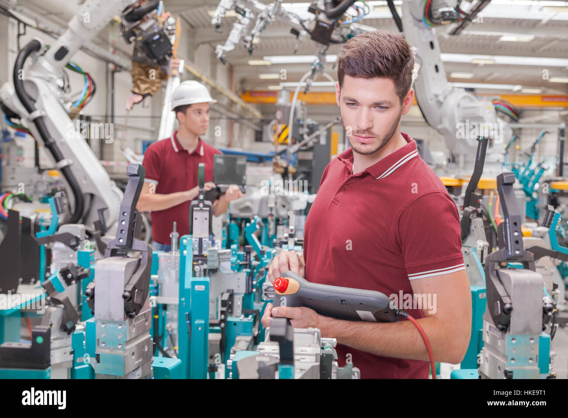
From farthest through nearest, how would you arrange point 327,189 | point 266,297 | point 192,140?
1. point 192,140
2. point 266,297
3. point 327,189

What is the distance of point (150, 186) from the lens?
2914mm

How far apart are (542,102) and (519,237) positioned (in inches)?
836

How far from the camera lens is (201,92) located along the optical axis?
3.14 m

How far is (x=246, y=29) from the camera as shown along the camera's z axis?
4480mm

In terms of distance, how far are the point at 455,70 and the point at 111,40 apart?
41.1 ft

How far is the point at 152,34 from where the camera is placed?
416cm

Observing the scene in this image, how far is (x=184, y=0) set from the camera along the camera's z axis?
10430 mm

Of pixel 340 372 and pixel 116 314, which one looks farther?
pixel 116 314

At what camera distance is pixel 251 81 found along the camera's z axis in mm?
20250

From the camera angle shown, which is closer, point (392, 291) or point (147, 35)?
point (392, 291)

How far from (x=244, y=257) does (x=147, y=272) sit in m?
1.67

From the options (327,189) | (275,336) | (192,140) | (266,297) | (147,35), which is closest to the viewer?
(275,336)

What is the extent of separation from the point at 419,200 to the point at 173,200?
2.11 meters

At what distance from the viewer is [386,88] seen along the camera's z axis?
3.85 feet

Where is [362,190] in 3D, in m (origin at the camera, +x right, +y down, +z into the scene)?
(0.24, -0.06, 1.27)

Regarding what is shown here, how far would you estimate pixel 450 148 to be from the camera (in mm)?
4953

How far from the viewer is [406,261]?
3.63 ft

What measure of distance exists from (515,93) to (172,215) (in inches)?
825

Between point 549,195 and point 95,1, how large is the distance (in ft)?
19.0

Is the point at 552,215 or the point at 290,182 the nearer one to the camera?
the point at 552,215

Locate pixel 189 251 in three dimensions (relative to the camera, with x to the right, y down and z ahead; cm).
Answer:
(-53, 24, 241)

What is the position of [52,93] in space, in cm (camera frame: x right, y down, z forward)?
(-231, -115, 425)
